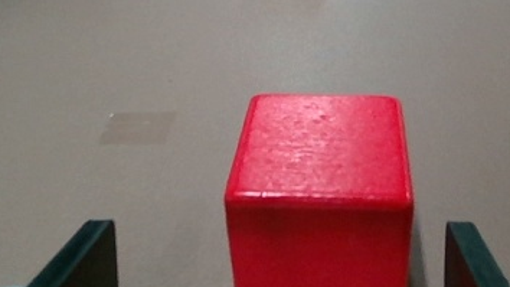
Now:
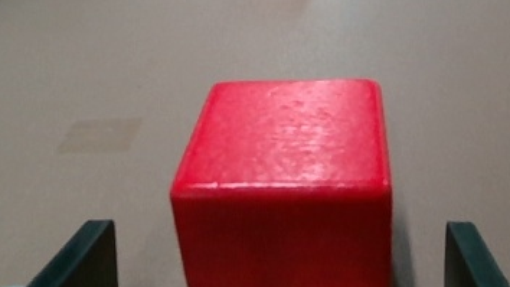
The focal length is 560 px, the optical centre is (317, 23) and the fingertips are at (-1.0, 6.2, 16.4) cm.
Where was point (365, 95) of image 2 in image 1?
[388, 112]
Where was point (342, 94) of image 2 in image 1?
[367, 110]
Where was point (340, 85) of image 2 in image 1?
[365, 101]
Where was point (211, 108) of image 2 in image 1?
[252, 120]
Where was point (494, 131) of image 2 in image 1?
[497, 136]
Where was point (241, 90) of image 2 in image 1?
[278, 102]
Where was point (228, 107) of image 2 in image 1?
[267, 119]
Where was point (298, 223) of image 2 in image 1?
[332, 227]
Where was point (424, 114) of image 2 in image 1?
[433, 118]
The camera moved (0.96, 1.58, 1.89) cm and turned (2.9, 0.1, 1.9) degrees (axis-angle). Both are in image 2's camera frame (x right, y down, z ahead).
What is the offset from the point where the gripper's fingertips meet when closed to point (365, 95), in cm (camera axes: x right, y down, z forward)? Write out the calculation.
In image 1: (388, 112)
Lens distortion: small
With the camera's turn undone = (388, 112) rotated by (-2.9, -0.1, -1.9) degrees = (391, 139)
Parallax in y = 139 - 95 = 44 px
Pixels from centre = 139 - 23 = 116 px
Depth = (focal length × move down - pixels from centre × move ahead) / parallax = (560 × 1.58 - 116 × 1.89) / 44 = (884.8 - 219.24) / 44 = 665.56 / 44 = 15.1 cm
Right of the camera = (x - centre x) × depth / focal length = (365 - 317) × 15.1 / 560 = 1.3 cm
Down from the camera = (y - centre y) × depth / focal length = (95 - 23) × 15.1 / 560 = 1.9 cm
From the fingertips = (right, down, depth) - fingertips = (1.3, 1.9, 15.1) - (-1.0, 6.2, 16.4) = (2.3, -4.3, -1.3) cm
Would the fingertips close on that exact spot? no
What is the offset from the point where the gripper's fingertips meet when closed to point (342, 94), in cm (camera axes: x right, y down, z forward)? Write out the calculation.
In image 1: (367, 110)
Lens distortion: small
With the camera's turn undone = (367, 110) rotated by (-2.9, -0.1, -1.9) degrees = (370, 138)
Parallax in y = 138 - 94 = 44 px
Pixels from centre = 138 - 23 = 115 px
Depth = (focal length × move down - pixels from centre × move ahead) / parallax = (560 × 1.58 - 115 × 1.89) / 44 = (884.8 - 217.35) / 44 = 667.45 / 44 = 15.2 cm
Right of the camera = (x - centre x) × depth / focal length = (342 - 317) × 15.2 / 560 = 0.7 cm
Down from the camera = (y - centre y) × depth / focal length = (94 - 23) × 15.2 / 560 = 1.9 cm
From the fingertips = (right, down, depth) - fingertips = (0.7, 1.9, 15.2) - (-1.0, 6.2, 16.4) = (1.7, -4.3, -1.2) cm
Would the fingertips close on that exact spot? no
